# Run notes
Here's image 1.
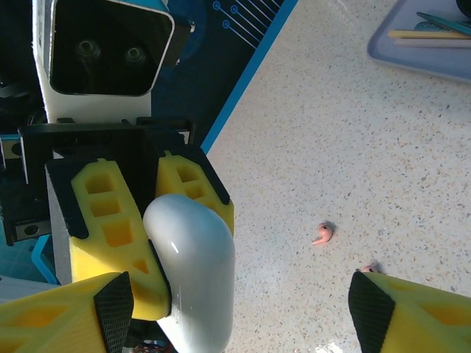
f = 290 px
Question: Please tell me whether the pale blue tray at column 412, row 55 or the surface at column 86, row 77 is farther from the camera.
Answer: I'd go with the pale blue tray at column 412, row 55.

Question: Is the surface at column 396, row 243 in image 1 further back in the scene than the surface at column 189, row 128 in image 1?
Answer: yes

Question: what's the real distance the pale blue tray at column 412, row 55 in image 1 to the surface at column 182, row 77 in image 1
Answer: Around 47.8 centimetres, point to point.

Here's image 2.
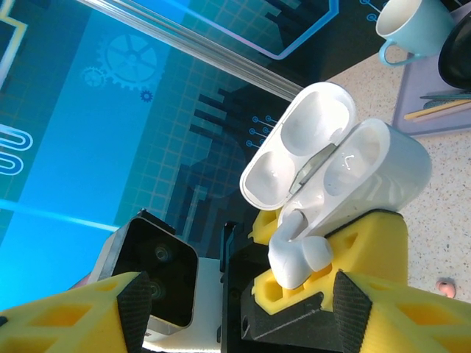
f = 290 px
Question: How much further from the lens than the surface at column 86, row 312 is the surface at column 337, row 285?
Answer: Looks like 2.2 centimetres.

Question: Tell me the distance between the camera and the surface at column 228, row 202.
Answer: It's roughly 77.1 centimetres from the lens.

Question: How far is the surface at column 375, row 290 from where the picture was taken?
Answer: The camera is 7.4 centimetres from the surface at column 375, row 290.

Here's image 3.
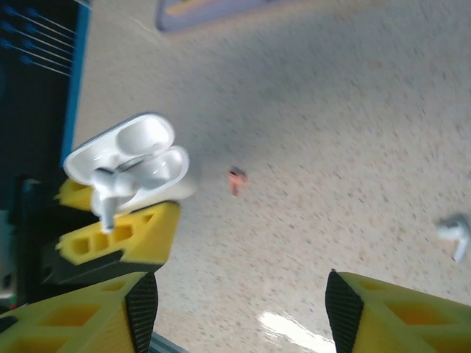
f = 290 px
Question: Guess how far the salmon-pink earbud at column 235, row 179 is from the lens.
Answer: Roughly 35.4 centimetres.

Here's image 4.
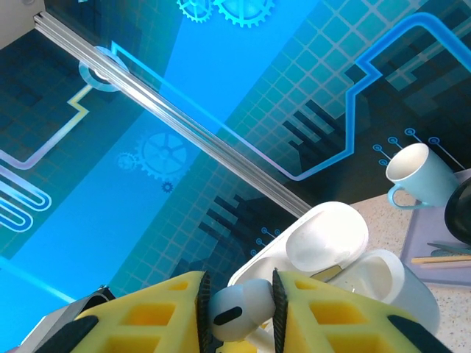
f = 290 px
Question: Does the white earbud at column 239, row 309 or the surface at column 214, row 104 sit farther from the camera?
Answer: The surface at column 214, row 104 lies farther out.

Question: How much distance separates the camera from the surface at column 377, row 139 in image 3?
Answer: Maybe 27.2 centimetres.

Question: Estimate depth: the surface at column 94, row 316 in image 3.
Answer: The surface at column 94, row 316 in image 3 sits about 6.4 centimetres away.

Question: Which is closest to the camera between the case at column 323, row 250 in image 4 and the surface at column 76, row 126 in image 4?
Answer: The case at column 323, row 250 in image 4 is closer to the camera.

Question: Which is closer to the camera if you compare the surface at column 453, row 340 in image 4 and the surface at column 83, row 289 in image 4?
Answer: That would be the surface at column 453, row 340 in image 4.

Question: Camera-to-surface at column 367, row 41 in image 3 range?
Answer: I'd say 28.7 centimetres.

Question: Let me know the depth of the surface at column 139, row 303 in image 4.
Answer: I'd say 6.9 centimetres.

